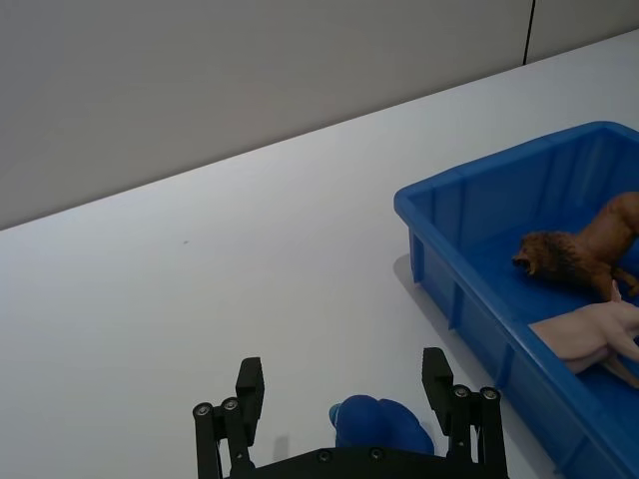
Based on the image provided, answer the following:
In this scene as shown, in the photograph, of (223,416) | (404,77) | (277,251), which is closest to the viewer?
(223,416)

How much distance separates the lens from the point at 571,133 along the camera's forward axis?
0.270 m

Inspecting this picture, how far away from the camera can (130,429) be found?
237 mm

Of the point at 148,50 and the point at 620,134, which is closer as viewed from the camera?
the point at 620,134

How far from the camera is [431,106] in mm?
488

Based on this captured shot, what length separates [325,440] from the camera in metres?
0.219

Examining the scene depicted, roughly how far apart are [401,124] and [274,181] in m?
0.171

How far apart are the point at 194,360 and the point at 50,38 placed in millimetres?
316

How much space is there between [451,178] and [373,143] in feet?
0.671

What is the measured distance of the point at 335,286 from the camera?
0.299m

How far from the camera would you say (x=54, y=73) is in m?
0.364

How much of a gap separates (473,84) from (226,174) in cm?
34.4

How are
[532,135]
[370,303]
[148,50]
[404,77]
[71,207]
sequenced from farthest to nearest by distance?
[404,77], [71,207], [532,135], [148,50], [370,303]

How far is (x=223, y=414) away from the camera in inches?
6.06

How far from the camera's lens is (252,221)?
1.199ft

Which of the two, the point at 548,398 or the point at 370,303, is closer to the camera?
the point at 548,398

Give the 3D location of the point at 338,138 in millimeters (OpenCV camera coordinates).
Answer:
(21, -112, 461)

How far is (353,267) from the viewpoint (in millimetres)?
310

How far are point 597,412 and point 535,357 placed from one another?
1.06 inches

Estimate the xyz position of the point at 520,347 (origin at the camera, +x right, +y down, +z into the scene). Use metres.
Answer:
(0.084, 0.048, 0.165)

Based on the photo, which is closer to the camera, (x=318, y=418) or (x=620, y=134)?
(x=318, y=418)

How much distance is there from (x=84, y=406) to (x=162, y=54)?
32.1 cm

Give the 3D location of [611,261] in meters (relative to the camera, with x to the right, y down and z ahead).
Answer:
(0.176, 0.017, 0.235)
